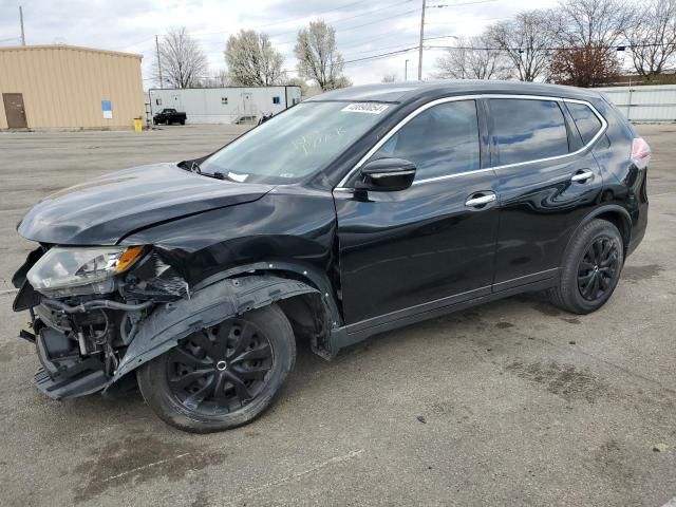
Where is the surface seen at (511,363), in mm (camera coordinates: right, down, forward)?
(1142, 725, 3588)

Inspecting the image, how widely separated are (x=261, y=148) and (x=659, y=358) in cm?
302

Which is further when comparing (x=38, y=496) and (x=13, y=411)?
(x=13, y=411)

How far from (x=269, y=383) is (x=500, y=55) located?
256 ft

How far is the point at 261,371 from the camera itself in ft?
9.43

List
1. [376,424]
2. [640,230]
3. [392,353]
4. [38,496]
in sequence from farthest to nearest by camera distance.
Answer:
[640,230] → [392,353] → [376,424] → [38,496]

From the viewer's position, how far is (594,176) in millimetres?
4066

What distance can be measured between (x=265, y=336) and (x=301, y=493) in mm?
795

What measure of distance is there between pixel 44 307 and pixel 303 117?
80.1 inches

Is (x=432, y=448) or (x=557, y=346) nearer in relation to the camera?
(x=432, y=448)

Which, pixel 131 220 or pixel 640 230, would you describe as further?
pixel 640 230

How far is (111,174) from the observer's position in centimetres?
371

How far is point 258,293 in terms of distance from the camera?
2725 millimetres

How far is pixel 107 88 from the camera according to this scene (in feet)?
133

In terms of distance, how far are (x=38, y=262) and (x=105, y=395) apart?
722mm

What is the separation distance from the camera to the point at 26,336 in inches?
121

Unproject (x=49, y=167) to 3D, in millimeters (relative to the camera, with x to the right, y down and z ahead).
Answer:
(-8081, -2408, 15273)

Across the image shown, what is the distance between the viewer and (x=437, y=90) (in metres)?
3.45

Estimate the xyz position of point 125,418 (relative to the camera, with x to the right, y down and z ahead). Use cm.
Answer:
(-116, 90, 297)

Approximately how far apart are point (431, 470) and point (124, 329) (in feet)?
5.23

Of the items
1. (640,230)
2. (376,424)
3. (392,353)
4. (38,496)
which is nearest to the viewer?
(38,496)

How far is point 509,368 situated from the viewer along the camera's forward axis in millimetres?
3527

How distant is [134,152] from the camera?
19.8 metres
